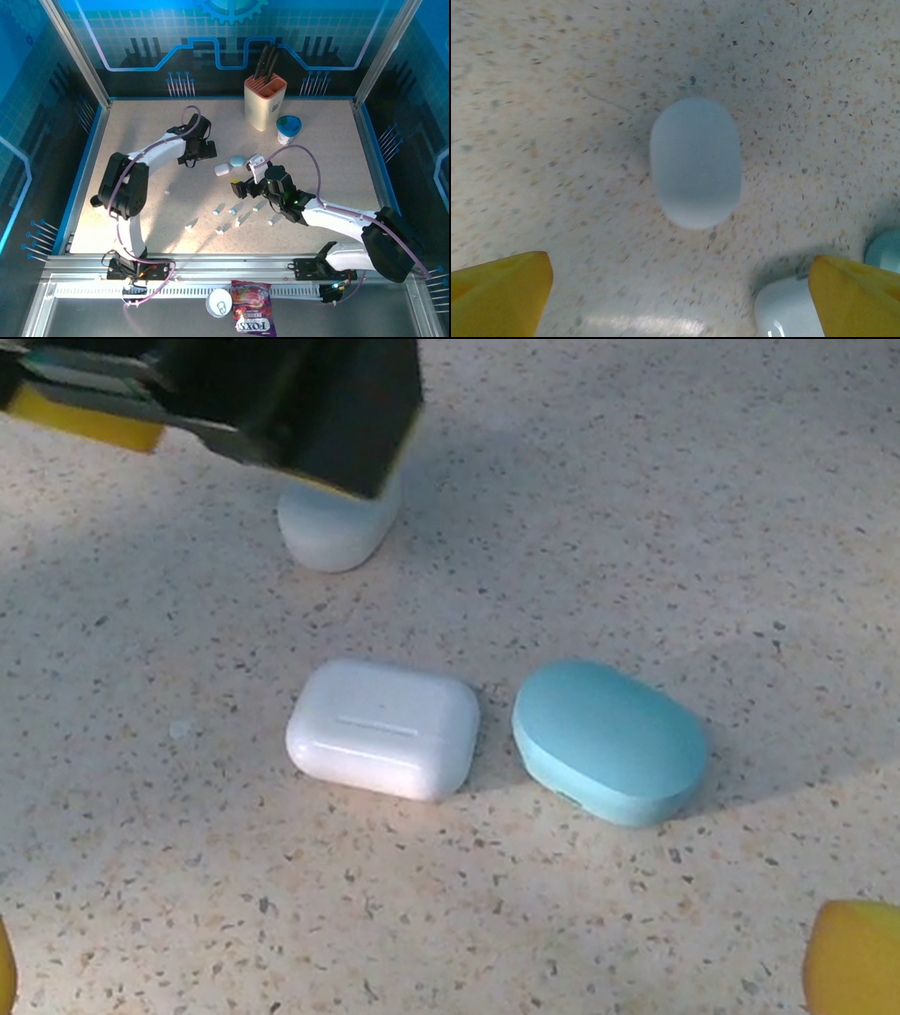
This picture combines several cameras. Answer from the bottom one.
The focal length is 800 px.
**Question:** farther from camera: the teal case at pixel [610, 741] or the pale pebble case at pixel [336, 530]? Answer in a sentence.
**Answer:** The pale pebble case is further.

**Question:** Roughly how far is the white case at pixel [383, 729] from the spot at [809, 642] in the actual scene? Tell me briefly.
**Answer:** Around 162 mm, point to point.

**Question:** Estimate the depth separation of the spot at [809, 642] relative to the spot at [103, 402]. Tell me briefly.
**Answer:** Looks like 111 mm.

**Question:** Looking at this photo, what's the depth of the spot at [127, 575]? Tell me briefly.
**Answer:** Around 316 mm.

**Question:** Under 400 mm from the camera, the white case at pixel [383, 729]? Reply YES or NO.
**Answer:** YES

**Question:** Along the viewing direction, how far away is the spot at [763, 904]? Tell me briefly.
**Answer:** 239 mm.

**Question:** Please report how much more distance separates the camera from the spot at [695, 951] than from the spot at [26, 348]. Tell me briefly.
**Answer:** Around 56 mm deeper.

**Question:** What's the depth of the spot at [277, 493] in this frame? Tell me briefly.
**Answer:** 347 mm from the camera.

